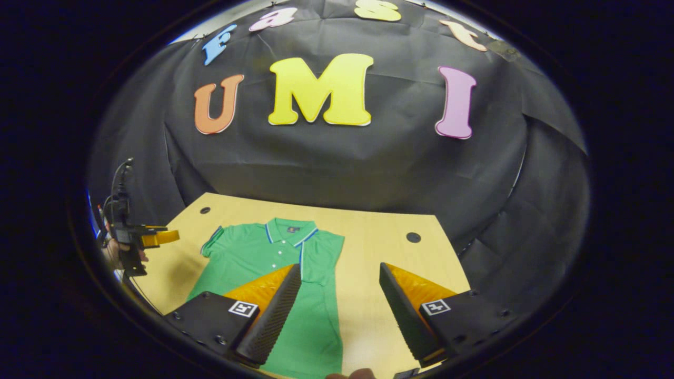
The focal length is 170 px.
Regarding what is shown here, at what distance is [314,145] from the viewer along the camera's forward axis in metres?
0.54

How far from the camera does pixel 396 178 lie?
22.57 inches

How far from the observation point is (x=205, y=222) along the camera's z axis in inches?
20.60

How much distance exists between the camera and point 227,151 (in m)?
0.57

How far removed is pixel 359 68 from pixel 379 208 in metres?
0.59

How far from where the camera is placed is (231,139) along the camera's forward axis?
0.55 m

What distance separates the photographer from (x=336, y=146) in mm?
533

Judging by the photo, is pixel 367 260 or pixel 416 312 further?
pixel 367 260

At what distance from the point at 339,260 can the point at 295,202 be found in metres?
0.35

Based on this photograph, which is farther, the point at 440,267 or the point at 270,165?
the point at 270,165

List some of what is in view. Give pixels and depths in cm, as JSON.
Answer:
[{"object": "black cloth wall", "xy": [337, 168], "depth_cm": 57.7}]

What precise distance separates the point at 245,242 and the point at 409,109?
0.71m

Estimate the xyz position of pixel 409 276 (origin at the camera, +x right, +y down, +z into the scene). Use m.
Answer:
(0.056, 0.072, 0.108)

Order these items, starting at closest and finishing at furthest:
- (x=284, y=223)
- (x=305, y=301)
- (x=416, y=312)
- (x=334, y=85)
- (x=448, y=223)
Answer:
(x=416, y=312)
(x=305, y=301)
(x=334, y=85)
(x=284, y=223)
(x=448, y=223)

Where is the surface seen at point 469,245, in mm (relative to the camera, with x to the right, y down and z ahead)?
(741, 326, 690)

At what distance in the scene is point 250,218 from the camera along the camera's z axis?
580mm

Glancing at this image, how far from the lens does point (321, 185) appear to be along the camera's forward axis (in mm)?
624

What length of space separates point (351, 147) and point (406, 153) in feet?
0.61
